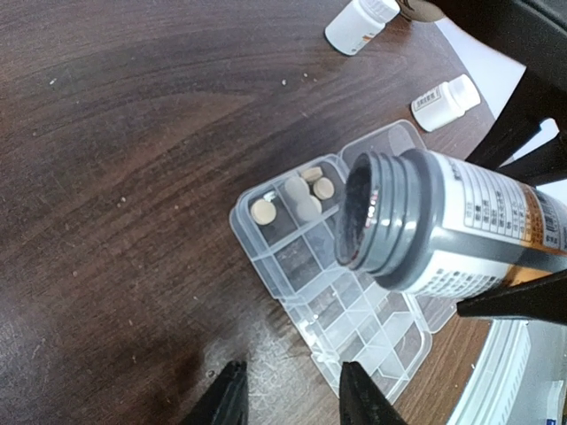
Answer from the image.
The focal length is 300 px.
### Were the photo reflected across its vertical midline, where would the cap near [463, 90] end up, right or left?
left

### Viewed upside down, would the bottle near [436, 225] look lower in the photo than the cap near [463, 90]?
no

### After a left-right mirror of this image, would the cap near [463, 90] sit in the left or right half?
left

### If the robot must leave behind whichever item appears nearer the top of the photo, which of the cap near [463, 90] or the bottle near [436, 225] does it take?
the bottle

